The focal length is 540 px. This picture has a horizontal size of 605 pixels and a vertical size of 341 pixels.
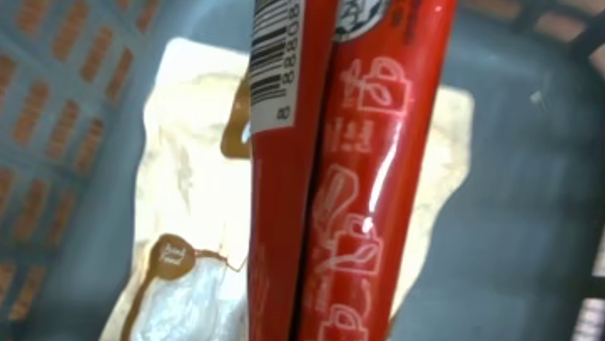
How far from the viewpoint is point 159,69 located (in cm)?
27.4

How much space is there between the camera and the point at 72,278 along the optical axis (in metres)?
0.256

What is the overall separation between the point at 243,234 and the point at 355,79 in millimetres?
200

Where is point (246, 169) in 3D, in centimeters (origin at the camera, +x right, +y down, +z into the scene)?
(-2.7, 0.0, 25.7)

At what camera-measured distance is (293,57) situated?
0.217ft

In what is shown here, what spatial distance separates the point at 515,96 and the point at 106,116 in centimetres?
20.3

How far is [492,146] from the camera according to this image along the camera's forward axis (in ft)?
0.904

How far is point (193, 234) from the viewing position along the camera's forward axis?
0.255 meters

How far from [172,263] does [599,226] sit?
19.7 centimetres

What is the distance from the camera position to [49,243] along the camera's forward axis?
9.54 inches

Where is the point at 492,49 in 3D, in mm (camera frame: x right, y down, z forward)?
(95, -60, 281)

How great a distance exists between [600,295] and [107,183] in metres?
0.230

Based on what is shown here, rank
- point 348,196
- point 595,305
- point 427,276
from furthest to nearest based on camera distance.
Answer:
1. point 427,276
2. point 595,305
3. point 348,196

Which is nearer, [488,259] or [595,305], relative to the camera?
[595,305]

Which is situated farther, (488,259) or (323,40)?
(488,259)

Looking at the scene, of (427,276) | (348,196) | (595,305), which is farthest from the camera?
(427,276)

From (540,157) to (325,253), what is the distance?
0.800 ft

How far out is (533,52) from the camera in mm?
277

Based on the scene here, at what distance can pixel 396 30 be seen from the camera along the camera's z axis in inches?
2.38

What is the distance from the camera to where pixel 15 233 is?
0.218m

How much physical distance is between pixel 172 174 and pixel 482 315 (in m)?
0.162

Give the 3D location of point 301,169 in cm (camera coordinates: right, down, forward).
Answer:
(0.0, 0.0, 6.3)

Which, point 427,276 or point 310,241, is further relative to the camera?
point 427,276
